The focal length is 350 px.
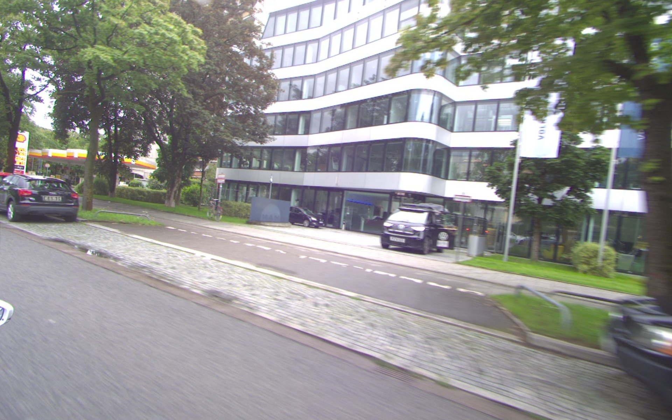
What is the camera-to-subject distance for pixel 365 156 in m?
30.0

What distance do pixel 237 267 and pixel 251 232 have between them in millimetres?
6812

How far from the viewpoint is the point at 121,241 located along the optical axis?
9871 millimetres

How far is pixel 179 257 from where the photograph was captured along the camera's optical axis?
28.1 ft

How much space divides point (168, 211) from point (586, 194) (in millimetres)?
22780

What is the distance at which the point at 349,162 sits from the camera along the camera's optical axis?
28889mm

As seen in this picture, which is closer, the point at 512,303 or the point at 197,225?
the point at 512,303

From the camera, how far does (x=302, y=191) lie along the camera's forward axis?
102 ft

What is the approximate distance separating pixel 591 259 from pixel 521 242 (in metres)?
7.86

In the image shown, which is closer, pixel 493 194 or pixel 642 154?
pixel 642 154

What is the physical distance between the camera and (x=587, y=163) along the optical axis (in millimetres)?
15914

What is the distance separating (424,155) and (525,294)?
21512mm

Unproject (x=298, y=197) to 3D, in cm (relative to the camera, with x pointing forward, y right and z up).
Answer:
(3260, -372, 200)

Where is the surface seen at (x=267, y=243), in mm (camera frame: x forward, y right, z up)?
(11700, -2375, -799)

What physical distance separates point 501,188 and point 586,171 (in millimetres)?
3798

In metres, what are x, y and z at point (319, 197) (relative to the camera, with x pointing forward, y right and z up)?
(33.82, -1.77, 2.10)

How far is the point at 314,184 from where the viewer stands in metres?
29.9

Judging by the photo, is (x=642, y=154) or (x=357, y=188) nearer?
(x=642, y=154)

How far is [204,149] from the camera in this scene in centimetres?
2277

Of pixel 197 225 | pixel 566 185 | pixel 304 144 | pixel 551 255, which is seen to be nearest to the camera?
pixel 197 225

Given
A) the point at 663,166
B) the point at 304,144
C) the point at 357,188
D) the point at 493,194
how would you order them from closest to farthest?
the point at 663,166 < the point at 493,194 < the point at 357,188 < the point at 304,144

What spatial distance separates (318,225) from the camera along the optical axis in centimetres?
2676

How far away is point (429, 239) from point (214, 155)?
51.8 feet
